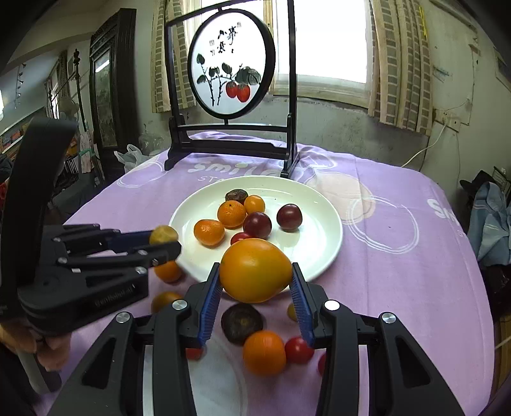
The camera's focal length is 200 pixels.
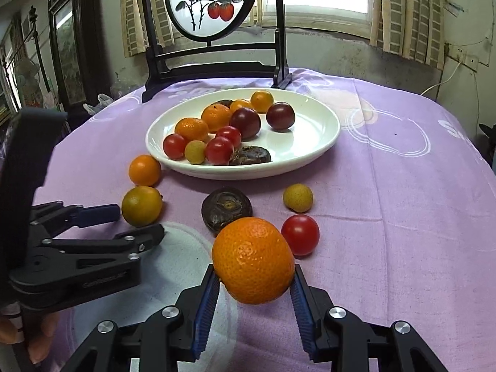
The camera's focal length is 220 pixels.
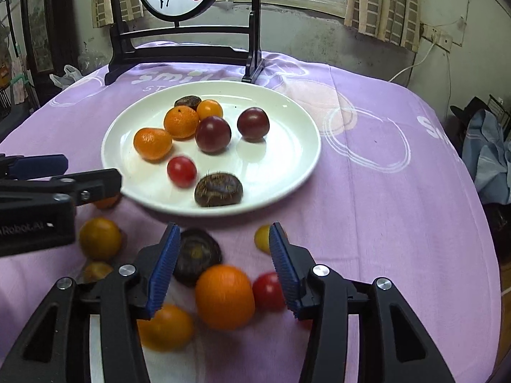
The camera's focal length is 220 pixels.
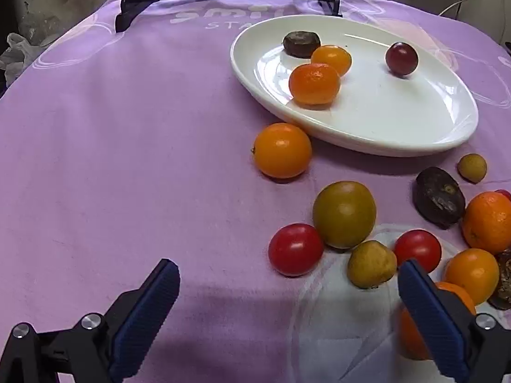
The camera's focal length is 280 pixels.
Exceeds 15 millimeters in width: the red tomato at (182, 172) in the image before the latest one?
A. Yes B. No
A
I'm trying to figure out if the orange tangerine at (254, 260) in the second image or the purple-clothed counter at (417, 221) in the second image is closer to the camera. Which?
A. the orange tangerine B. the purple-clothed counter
A
